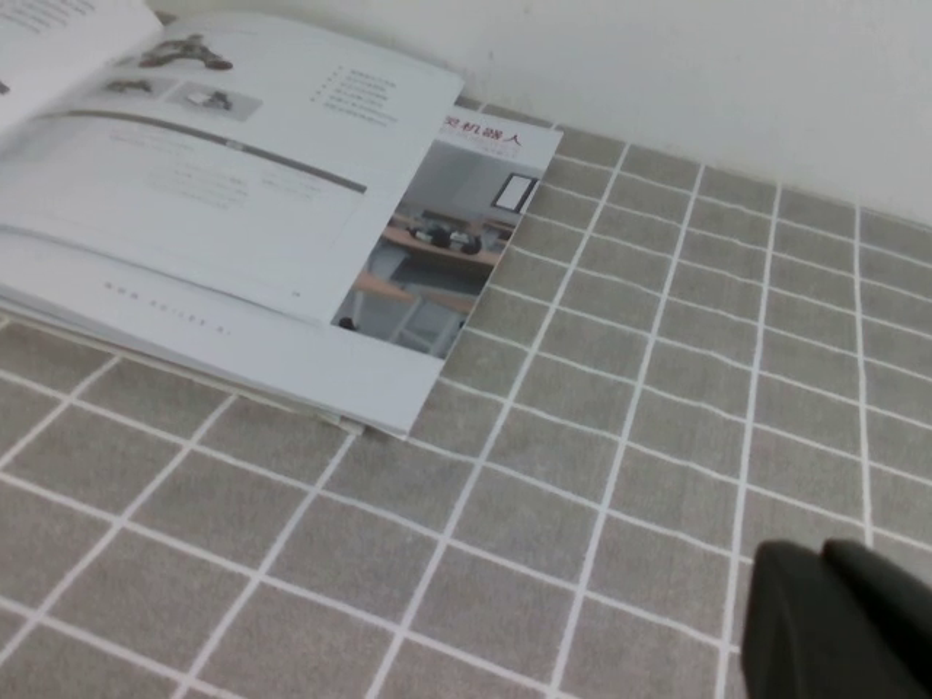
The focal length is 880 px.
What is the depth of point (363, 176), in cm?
44.9
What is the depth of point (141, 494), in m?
0.296
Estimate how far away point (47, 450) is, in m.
0.304
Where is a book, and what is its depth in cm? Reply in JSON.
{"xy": [241, 204], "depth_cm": 40.3}
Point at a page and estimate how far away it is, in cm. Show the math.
Position in the image: (241, 159)
Edge pixels: (77, 100), (396, 201)
Size in pixels = √((396 − 77)² + (201 − 100)²) = 335 px
Physical size ≈ 17.3 cm
Depth = focal length × physical size ÷ size in pixels = 880 × 17.3 ÷ 335 = 45.4 cm
